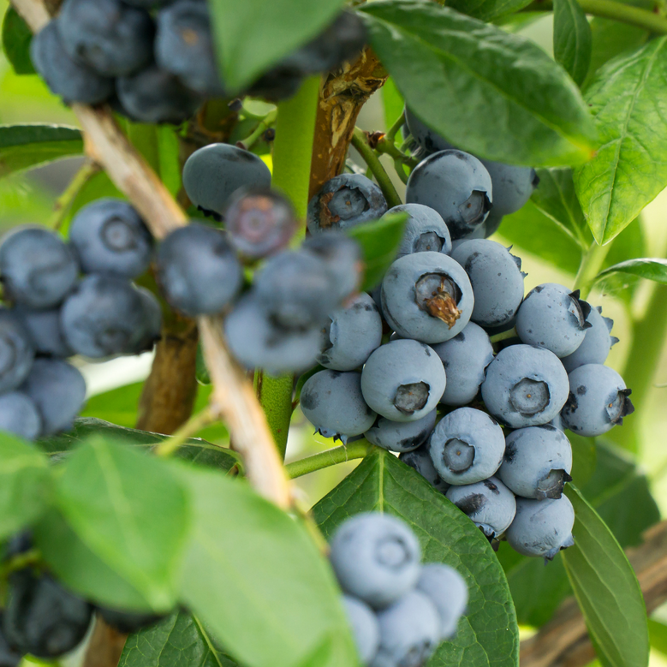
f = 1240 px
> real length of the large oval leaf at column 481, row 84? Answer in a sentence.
It comes to about 4.5 centimetres.
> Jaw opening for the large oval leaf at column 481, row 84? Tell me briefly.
Something like 2.0 centimetres.
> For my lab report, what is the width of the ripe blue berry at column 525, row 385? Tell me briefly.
1.7 centimetres
